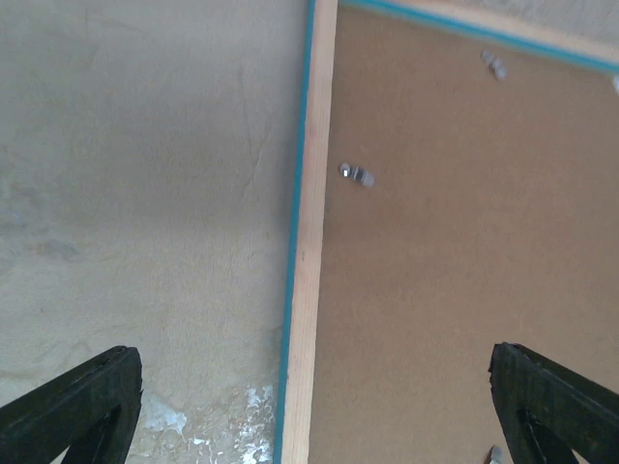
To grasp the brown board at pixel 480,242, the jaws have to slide right.
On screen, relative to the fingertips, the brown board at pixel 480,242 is higher.
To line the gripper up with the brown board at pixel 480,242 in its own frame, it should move 0.112 m to the right and 0.044 m down.
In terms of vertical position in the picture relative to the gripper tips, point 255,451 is further down.
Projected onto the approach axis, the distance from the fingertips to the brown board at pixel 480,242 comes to 0.157 m.
